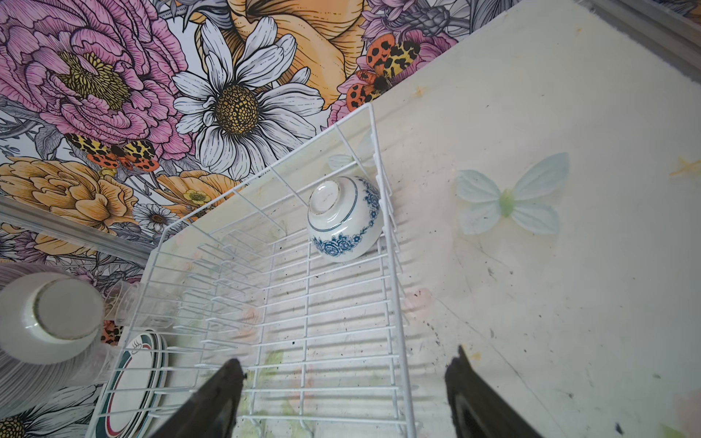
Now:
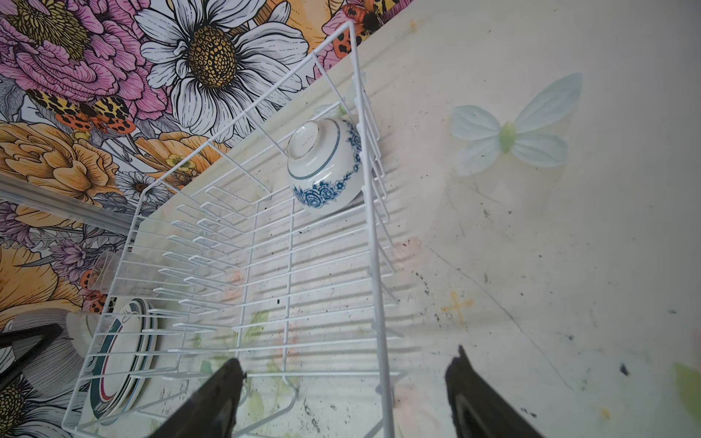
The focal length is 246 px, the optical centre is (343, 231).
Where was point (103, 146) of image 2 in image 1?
[126, 181]
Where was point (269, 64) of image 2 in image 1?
[287, 116]
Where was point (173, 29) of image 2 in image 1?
[205, 87]
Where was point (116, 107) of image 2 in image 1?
[144, 149]
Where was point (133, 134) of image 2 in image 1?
[156, 171]
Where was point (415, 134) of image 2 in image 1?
[423, 191]
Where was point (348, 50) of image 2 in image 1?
[360, 107]
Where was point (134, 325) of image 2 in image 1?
[145, 360]
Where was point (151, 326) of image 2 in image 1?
[162, 362]
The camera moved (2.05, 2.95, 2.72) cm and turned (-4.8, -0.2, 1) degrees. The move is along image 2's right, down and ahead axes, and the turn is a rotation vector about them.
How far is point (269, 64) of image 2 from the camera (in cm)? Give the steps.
In image 1: (287, 116)
Lens distortion: small, but non-square pixels can throw off triangulation
Depth ~ 44.9 cm
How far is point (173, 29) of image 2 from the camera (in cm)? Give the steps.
In image 1: (205, 87)
Lens distortion: small, but non-square pixels can throw off triangulation
Depth ~ 39.3 cm
